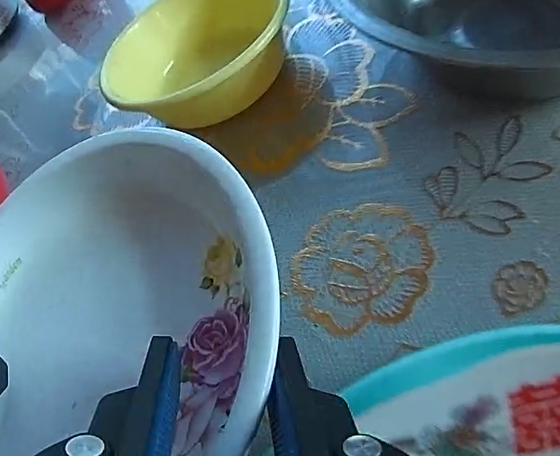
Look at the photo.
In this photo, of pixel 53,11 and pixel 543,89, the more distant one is pixel 53,11.
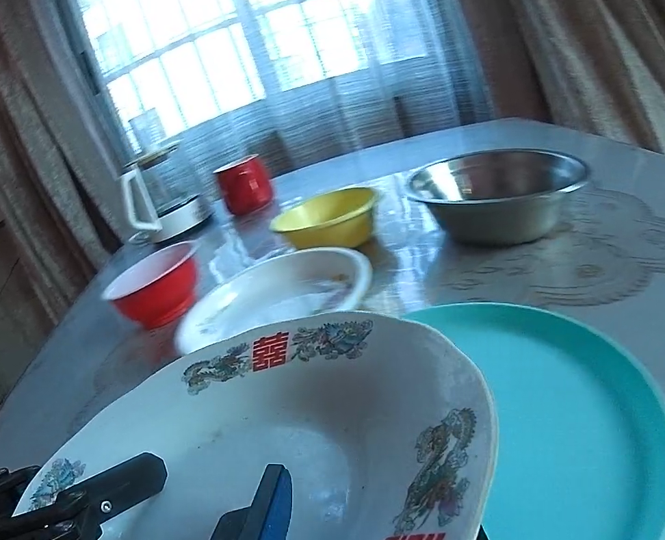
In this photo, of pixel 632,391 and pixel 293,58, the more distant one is pixel 293,58.
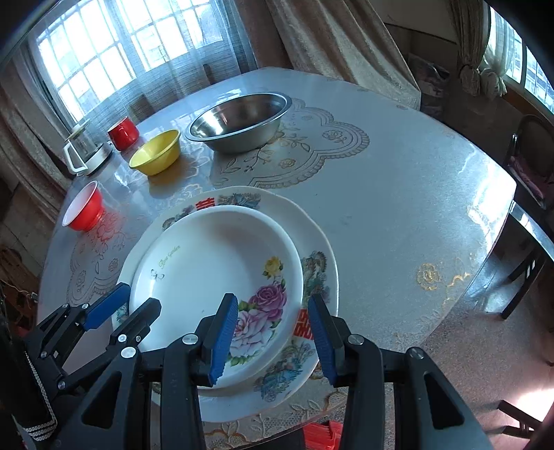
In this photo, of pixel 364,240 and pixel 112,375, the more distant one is pixel 364,240.
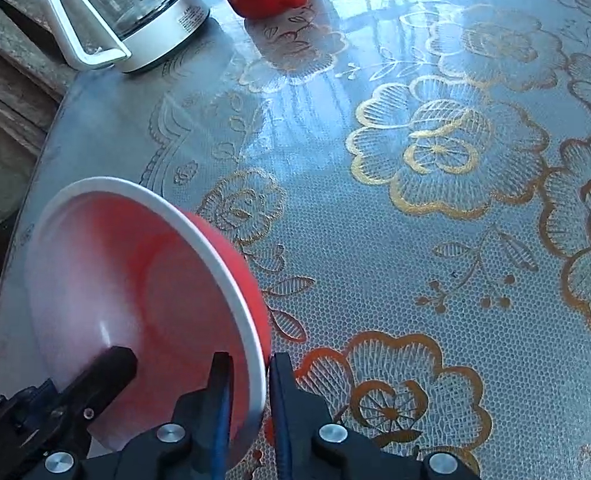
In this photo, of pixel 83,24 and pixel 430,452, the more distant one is pixel 83,24.
